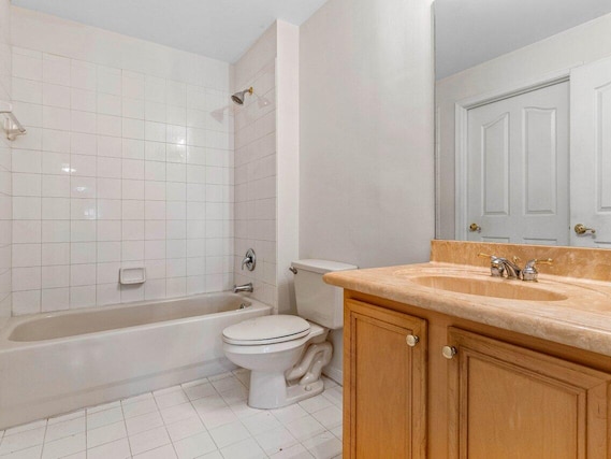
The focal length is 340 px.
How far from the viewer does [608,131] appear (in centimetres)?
99

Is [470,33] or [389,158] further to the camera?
[389,158]

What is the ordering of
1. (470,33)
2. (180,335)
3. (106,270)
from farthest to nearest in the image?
(106,270)
(180,335)
(470,33)

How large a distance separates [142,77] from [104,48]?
0.29 metres

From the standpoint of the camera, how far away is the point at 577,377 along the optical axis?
1.96ft

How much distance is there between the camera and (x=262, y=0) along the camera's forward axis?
2106 millimetres

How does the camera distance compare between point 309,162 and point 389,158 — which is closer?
point 389,158

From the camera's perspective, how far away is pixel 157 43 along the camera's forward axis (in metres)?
2.64

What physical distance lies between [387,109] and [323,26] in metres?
0.86

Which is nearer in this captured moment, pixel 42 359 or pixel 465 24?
pixel 465 24

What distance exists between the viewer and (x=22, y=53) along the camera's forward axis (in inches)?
87.3

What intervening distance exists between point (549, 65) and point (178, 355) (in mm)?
2252

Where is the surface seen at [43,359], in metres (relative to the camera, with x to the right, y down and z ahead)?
(-1.31, 0.65, 1.72)

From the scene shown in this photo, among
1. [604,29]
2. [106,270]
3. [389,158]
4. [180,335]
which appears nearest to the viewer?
[604,29]

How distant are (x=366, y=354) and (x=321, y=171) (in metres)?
1.35

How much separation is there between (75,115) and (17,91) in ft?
1.05

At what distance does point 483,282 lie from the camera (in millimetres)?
1106

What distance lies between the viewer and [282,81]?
93.1 inches

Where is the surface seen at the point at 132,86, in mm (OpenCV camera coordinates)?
(-1294, -1071, 2570)

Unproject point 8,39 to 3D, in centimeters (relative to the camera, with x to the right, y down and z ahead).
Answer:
(-181, -116, 210)

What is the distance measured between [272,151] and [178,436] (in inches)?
69.0

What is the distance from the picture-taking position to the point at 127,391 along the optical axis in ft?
6.34

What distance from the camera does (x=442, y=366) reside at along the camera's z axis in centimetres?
85
